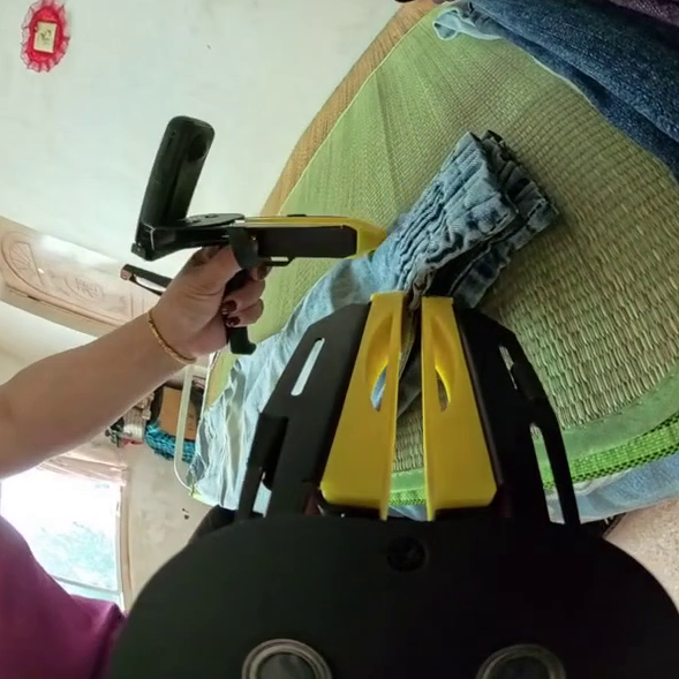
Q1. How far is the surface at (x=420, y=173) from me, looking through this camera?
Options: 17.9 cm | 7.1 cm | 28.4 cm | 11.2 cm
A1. 28.4 cm

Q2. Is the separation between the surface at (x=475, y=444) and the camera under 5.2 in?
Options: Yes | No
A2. Yes

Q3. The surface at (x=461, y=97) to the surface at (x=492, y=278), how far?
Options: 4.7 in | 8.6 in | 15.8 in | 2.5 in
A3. 8.6 in

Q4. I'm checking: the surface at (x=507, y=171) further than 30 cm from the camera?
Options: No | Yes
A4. No

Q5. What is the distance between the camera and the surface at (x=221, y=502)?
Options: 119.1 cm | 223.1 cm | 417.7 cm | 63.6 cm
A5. 63.6 cm

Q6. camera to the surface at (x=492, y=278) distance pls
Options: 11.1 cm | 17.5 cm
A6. 17.5 cm

